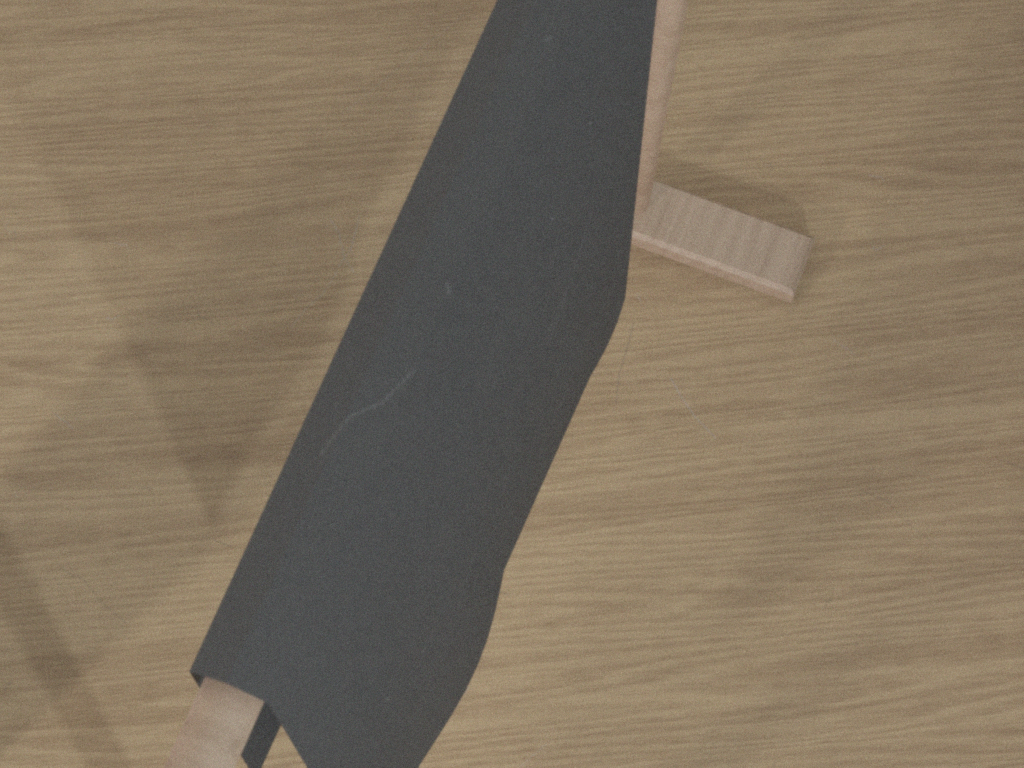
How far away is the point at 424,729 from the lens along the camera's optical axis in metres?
0.657

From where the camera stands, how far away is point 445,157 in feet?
1.368

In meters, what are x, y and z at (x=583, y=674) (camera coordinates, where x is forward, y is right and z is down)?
(0.797, 0.029, 0.120)

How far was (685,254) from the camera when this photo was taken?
33.44 inches

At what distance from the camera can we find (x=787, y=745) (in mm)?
788

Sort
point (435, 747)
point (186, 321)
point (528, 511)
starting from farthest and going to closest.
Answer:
point (186, 321) > point (435, 747) > point (528, 511)

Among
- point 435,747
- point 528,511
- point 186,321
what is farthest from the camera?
point 186,321

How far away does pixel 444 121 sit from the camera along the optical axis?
42.2 cm

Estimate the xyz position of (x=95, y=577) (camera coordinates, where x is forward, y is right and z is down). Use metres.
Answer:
(0.807, -0.174, 0.081)

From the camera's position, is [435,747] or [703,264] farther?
[703,264]

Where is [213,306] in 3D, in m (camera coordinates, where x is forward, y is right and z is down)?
(0.849, -0.131, -0.034)

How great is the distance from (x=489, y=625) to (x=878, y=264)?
272 mm

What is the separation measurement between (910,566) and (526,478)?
0.731 ft

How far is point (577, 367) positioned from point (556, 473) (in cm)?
14.6

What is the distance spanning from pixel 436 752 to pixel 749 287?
9.64 inches

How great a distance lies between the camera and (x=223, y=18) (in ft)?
2.944

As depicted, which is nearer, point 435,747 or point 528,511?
point 528,511

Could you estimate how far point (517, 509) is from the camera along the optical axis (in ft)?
2.231

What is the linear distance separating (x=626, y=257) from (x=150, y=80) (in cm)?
29.0

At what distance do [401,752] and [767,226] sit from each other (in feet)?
1.076

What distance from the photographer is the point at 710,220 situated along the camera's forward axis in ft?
2.800

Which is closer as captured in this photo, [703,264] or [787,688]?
[787,688]

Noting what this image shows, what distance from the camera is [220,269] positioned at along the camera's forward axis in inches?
33.66
